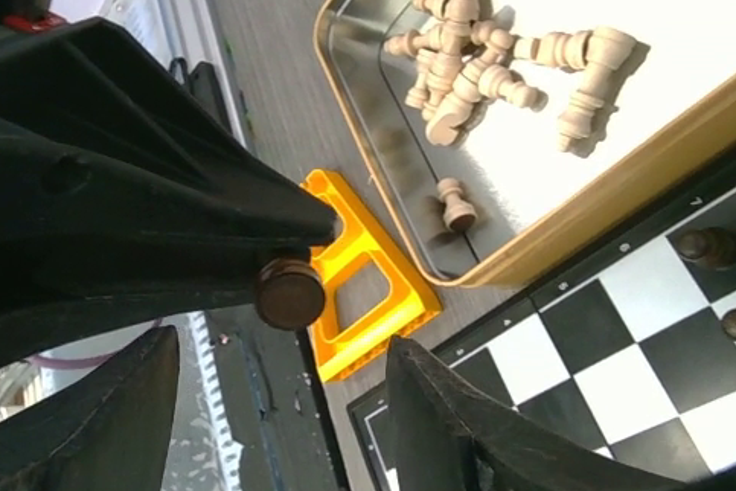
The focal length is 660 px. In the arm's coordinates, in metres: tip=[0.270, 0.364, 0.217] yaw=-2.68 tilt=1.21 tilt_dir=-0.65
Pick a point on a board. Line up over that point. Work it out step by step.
Board: at (604, 353)
Spot straight below the gripper: (632, 346)
Gap right in the picture ≈ -0.012 m
Gap up in the picture ≈ -0.003 m
Picture right, in the arm's axes = (cos(yaw), sin(yaw)) = (cos(-2.68), sin(-2.68)) = (-0.895, -0.445)
Picture up, in the arm's axes = (-sin(yaw), cos(yaw)) = (0.445, -0.895)
Move = gap right × picture right + gap up × picture up = -0.012 × (-0.895, -0.445) + (-0.003) × (0.445, -0.895) = (0.009, 0.008) m
Target = tip + move = (0.270, 0.364) + (0.009, 0.008) = (0.279, 0.372) m
Distance to move = √(0.009² + 0.008²) = 0.012 m
Lined up already (within 0.02 m)? 0.012 < 0.02, so yes
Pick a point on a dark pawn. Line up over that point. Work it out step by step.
Dark pawn: at (707, 246)
Spot straight below the gripper: (632, 346)
Gap right in the picture ≈ 0.034 m
Gap up in the picture ≈ 0.037 m
Picture right, in the arm's axes = (cos(yaw), sin(yaw)) = (cos(-2.68), sin(-2.68)) = (-0.895, -0.445)
Picture up, in the arm's axes = (-sin(yaw), cos(yaw)) = (0.445, -0.895)
Move = gap right × picture right + gap up × picture up = 0.034 × (-0.895, -0.445) + 0.037 × (0.445, -0.895) = (-0.014, -0.048) m
Target = tip + move = (0.270, 0.364) + (-0.014, -0.048) = (0.256, 0.316) m
Distance to move = √((-0.014)² + (-0.048)²) = 0.050 m
Lined up already (within 0.02 m)? 0.050 ≥ 0.02, so no
